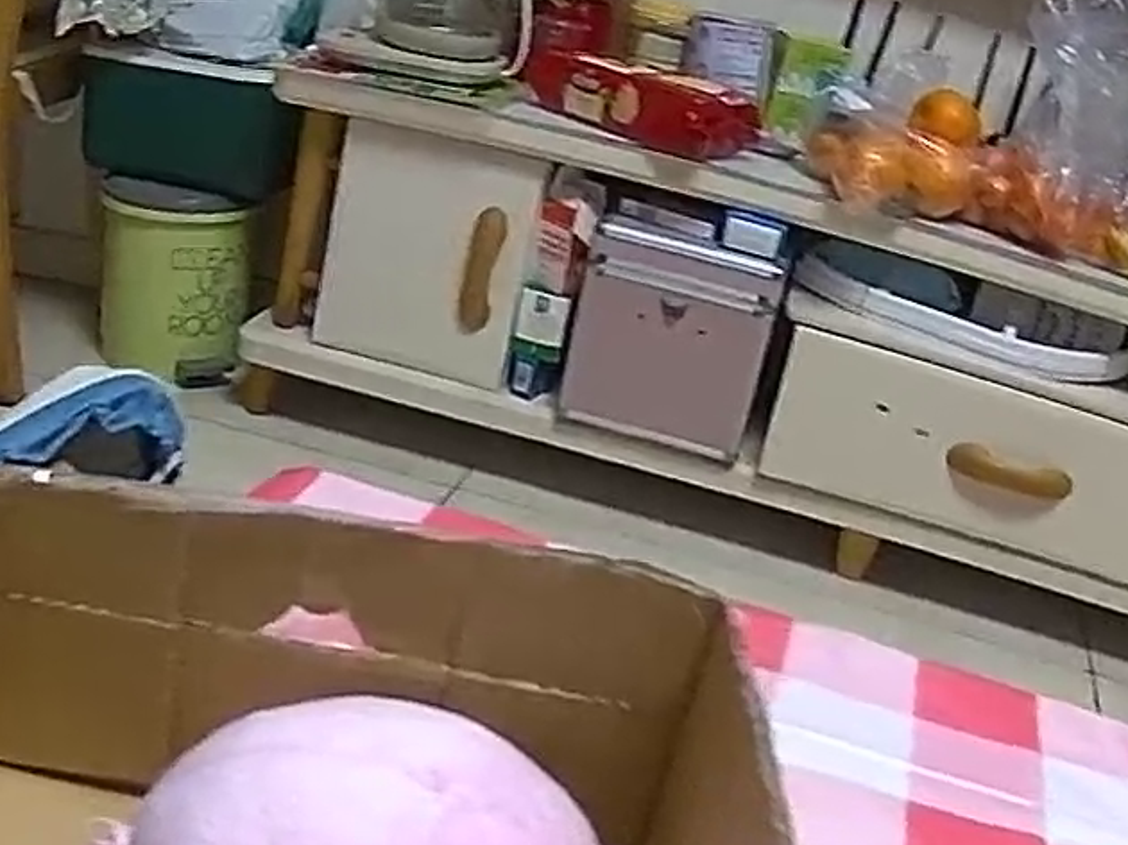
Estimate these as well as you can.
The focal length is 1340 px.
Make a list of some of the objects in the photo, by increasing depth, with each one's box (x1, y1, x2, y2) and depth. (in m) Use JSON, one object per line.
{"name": "orange fruit", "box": [824, 134, 906, 208], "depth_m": 1.193}
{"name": "orange fruit", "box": [904, 132, 976, 218], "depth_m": 1.198}
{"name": "orange fruit", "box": [906, 86, 985, 145], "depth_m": 1.226}
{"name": "green trash bin", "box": [100, 177, 254, 387], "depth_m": 1.456}

